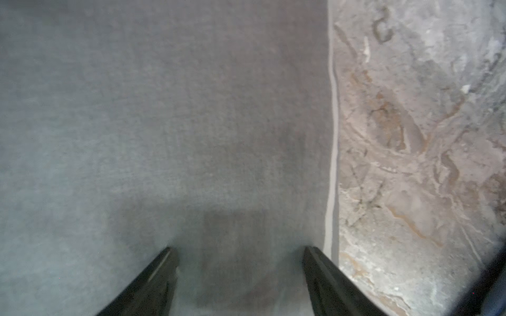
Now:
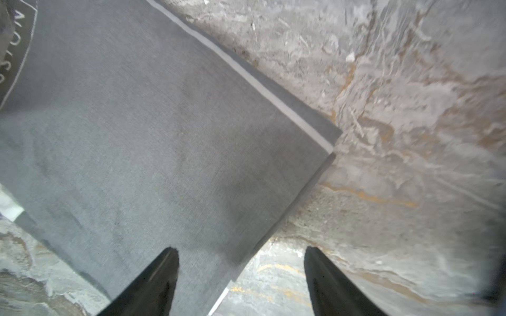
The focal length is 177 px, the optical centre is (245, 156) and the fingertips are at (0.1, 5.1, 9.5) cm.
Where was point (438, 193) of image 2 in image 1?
[457, 240]
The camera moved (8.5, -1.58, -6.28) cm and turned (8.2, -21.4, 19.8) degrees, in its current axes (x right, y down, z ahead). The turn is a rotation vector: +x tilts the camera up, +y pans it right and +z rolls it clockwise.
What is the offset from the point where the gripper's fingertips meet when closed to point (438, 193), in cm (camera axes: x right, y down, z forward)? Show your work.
Match in image 1: (457, 240)
Lens distortion: small
Corrected for the turn = (457, 240) rotated by (-8.2, 21.4, -19.8) degrees = (893, 193)
Parallax in x = 893 − 438 = 455 px
Pixels from centre = 893 − 245 = 648 px
Depth = (focal length × move right − pixels from centre × move ahead) / parallax = (177 × 8.5 − 648 × (-6.28)) / 455 = (1504.5 − (-4069.44)) / 455 = 5573.94 / 455 = 12.3 cm
Right of the camera ≈ 13.4 cm
Down from the camera ≈ 2.4 cm
From the fingertips = (right, down, depth) − fingertips = (13.4, 2.4, 12.3) − (0.1, 5.1, 9.5) = (13.3, -2.7, 2.8) cm
Between the fingers? no
